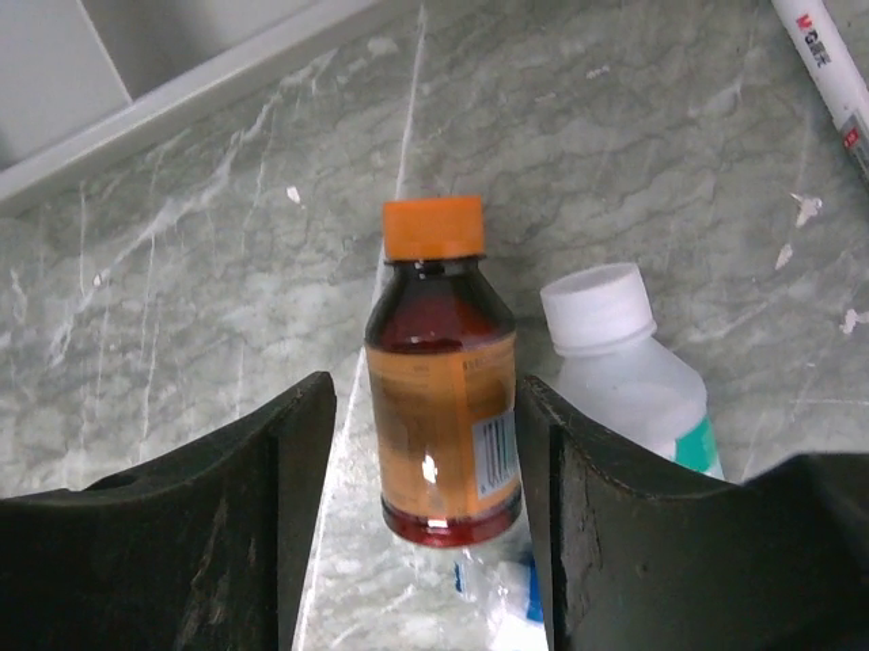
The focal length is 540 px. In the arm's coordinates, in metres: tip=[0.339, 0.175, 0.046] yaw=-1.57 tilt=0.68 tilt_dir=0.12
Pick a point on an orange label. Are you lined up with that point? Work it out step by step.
Orange label: at (441, 406)
Going straight down, the gripper lands at: (433, 381)
Error right in the image ≈ 0.003 m
Error up in the image ≈ -0.005 m
Image right, in the arm's axes = (cos(yaw), sin(yaw)) = (cos(-1.57), sin(-1.57)) = (0.001, -1.000)
Image up, in the arm's axes = (-sin(yaw), cos(yaw)) = (1.000, 0.001)
Move = error right × image right + error up × image up = 0.003 × (0.001, -1.000) + (-0.005) × (1.000, 0.001) = (-0.005, -0.003) m
Goal = tip + move = (0.339, 0.175) + (-0.005, -0.003) = (0.334, 0.172) m
Distance to move = √((-0.005)² + (-0.003)²) = 0.006 m
Lined up (within 0.02 m)? 0.006 < 0.02, so yes
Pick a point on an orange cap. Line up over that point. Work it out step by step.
Orange cap: at (424, 229)
Going straight down, the gripper lands at: (433, 381)
Error right in the image ≈ -0.002 m
Error up in the image ≈ 0.042 m
Image right, in the arm's axes = (cos(yaw), sin(yaw)) = (cos(-1.57), sin(-1.57)) = (0.001, -1.000)
Image up, in the arm's axes = (-sin(yaw), cos(yaw)) = (1.000, 0.001)
Move = error right × image right + error up × image up = -0.002 × (0.001, -1.000) + 0.042 × (1.000, 0.001) = (0.042, 0.002) m
Goal = tip + move = (0.339, 0.175) + (0.042, 0.002) = (0.381, 0.177) m
Distance to move = √(0.042² + 0.002²) = 0.042 m
Lined up already (within 0.02 m)? 0.042 ≥ 0.02, so no
